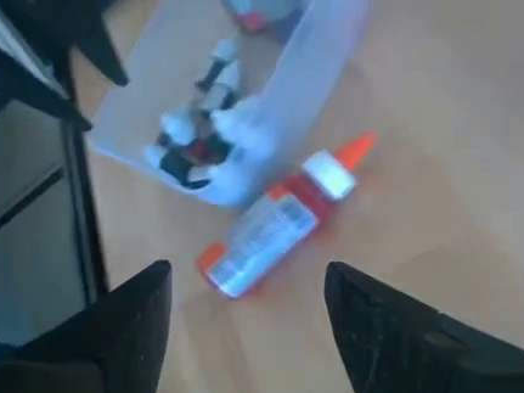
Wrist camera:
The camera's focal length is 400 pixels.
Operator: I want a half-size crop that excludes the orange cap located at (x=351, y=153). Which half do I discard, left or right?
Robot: right
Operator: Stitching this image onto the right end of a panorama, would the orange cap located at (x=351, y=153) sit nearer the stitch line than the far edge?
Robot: no
